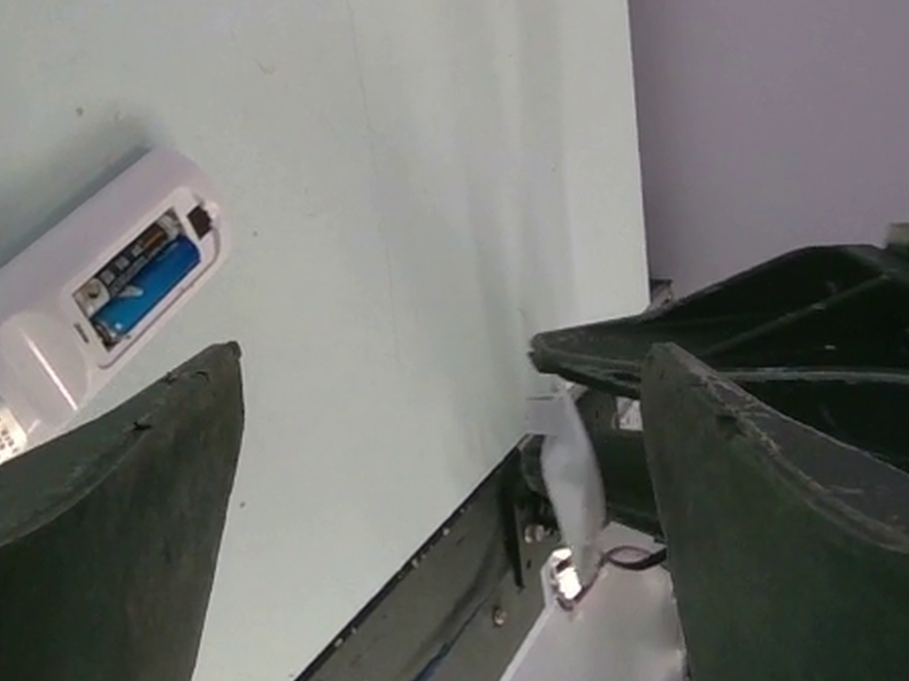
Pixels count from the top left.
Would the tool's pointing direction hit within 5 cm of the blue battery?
no
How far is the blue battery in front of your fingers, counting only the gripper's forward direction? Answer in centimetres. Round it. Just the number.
9
